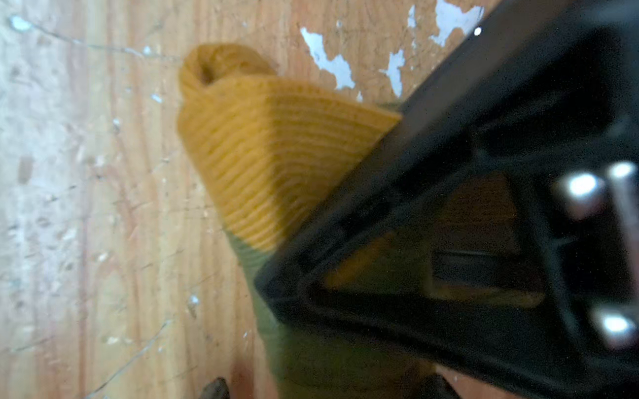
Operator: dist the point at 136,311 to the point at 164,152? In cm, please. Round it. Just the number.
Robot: 4
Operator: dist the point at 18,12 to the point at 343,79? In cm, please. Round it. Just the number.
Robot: 9
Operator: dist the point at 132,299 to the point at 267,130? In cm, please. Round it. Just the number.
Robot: 7
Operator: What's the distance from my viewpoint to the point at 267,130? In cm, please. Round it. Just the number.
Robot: 6
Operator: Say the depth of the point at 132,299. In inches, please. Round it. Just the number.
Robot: 4
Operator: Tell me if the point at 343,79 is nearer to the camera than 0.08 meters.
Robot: no
